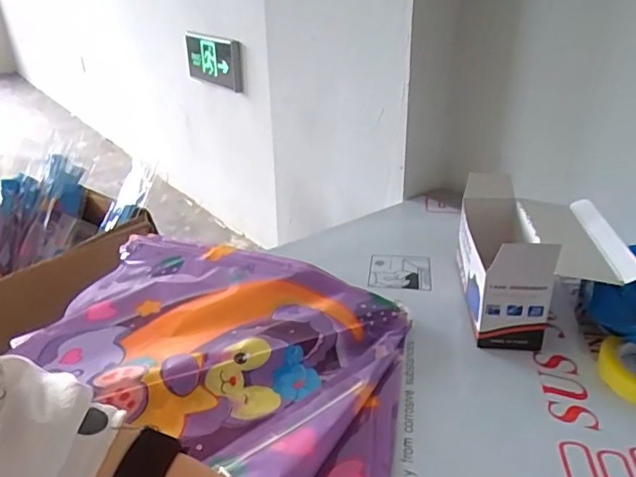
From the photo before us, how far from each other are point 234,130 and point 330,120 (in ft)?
1.524

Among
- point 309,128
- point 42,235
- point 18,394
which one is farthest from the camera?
point 309,128

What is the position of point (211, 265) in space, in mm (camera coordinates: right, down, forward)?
(-161, 41, 811)

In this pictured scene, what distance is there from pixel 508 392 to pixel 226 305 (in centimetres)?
36.4

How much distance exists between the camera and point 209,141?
6.226ft

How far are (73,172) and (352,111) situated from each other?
0.717 metres

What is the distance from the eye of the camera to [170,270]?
84.7 centimetres

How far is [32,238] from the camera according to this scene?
1267 millimetres

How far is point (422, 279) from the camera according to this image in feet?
2.583

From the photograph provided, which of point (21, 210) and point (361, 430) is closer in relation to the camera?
point (361, 430)

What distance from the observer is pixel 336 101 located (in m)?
1.368

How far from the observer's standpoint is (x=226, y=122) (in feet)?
5.868

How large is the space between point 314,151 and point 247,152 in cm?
31.3

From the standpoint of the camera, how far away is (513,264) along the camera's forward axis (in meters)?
0.582

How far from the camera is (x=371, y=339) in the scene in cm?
64.2

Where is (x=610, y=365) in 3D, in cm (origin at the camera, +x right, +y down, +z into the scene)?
(32.9, 14.3, 60.1)

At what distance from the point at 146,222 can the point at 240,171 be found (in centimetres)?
63.7

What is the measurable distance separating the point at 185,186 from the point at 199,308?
1469 mm

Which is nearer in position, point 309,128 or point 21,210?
point 21,210

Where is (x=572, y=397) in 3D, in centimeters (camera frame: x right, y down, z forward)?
(27.2, 16.9, 57.2)

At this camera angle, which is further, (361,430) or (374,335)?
(374,335)

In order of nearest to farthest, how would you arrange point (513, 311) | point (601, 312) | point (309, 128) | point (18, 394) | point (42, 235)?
point (18, 394)
point (513, 311)
point (601, 312)
point (42, 235)
point (309, 128)

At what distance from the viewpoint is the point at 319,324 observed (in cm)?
65.1
